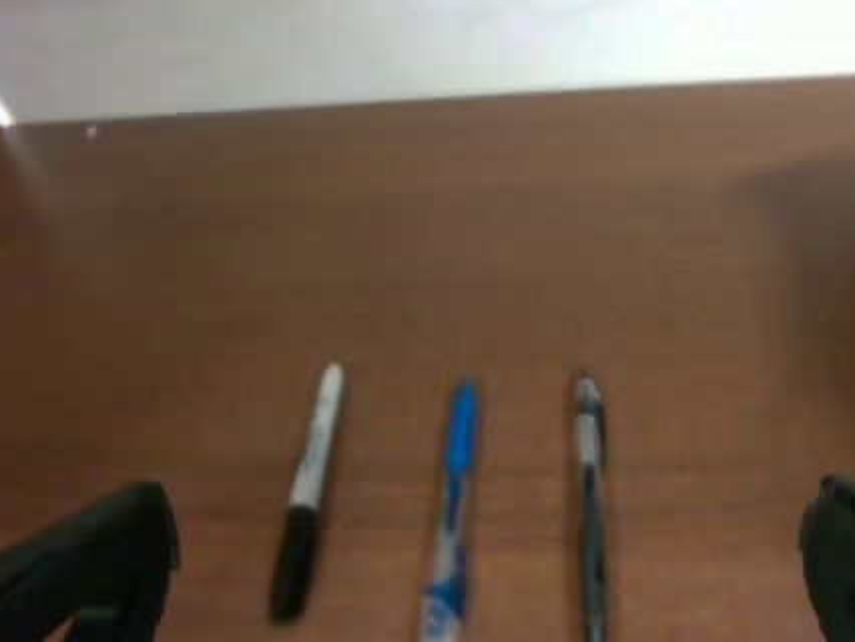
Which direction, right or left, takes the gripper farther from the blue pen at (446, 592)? Right.
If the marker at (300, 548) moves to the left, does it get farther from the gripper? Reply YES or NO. YES.
